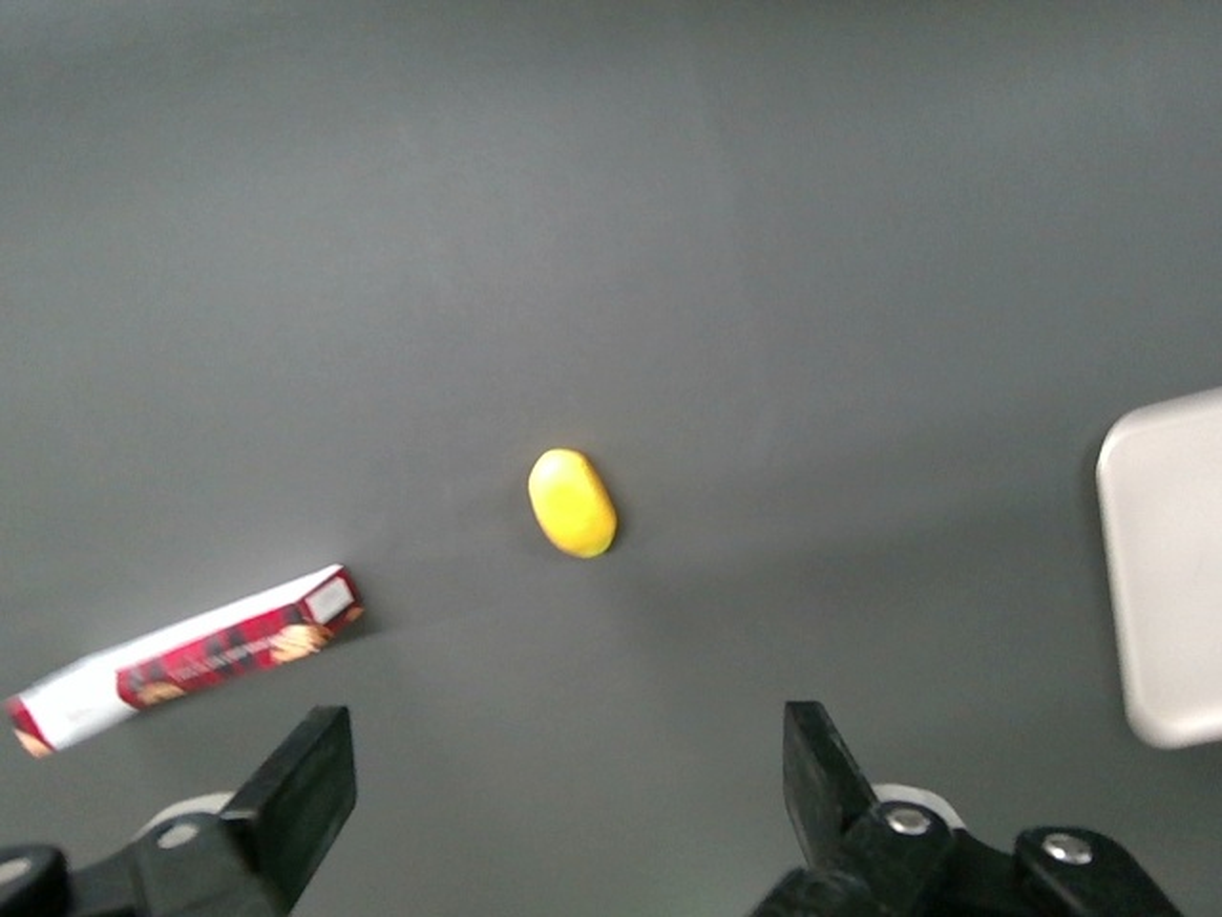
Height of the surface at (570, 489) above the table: 3.9 centimeters.
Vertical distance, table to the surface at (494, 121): 0.0 centimeters.
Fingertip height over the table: 40.7 centimeters.
